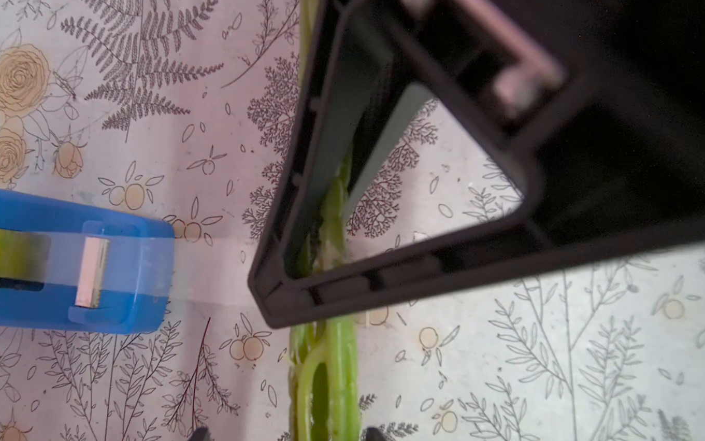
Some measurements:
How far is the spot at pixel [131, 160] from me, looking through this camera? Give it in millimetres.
Close to 162 mm.
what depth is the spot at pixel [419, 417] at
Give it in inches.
Roughly 5.9 in.
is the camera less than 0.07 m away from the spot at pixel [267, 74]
no
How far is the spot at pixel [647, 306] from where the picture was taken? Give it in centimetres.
16.2 cm from the camera.
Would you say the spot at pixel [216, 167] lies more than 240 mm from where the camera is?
no
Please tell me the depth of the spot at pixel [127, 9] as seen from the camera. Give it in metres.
Close to 0.173 m.
